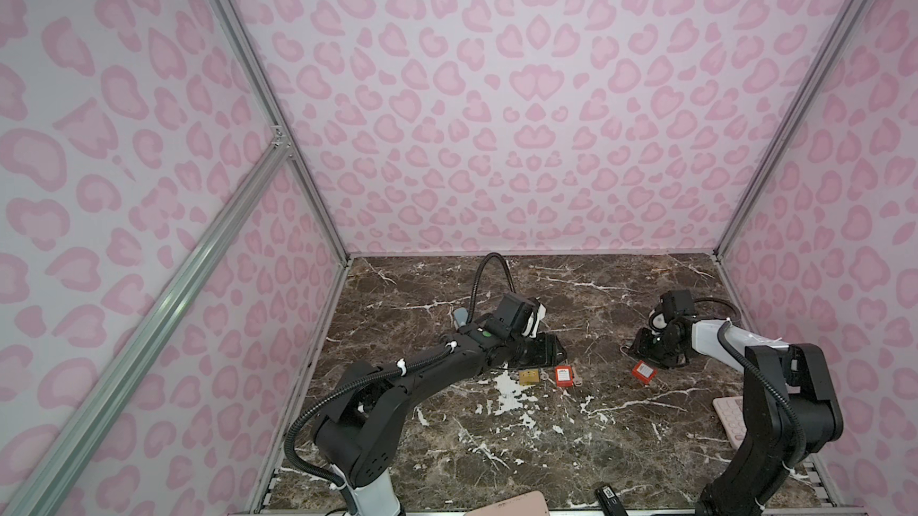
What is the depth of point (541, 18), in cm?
79.9
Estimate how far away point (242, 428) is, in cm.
82.3
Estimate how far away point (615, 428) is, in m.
0.888
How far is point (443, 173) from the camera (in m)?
1.059
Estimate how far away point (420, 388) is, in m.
0.522
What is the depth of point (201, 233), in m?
0.722
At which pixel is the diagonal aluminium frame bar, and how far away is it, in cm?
(109, 379), 53.5 cm
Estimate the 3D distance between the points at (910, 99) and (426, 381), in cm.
93.3
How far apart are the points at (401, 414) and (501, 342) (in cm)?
23.1
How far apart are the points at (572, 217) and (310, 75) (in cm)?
73.5
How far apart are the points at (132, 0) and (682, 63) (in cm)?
97.5
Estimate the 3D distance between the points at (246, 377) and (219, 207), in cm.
35.6
